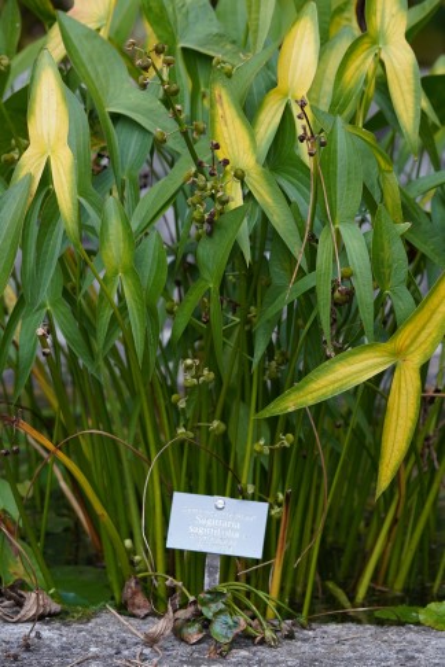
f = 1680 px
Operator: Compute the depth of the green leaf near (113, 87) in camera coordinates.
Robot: 1.88 m
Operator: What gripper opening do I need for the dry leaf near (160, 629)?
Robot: 0.02 m
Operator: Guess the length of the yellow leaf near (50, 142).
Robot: 0.20 m
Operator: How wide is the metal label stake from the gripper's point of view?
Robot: 0.10 m
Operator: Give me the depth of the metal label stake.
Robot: 1.80 m
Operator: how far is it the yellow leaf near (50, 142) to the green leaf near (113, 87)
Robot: 0.16 m
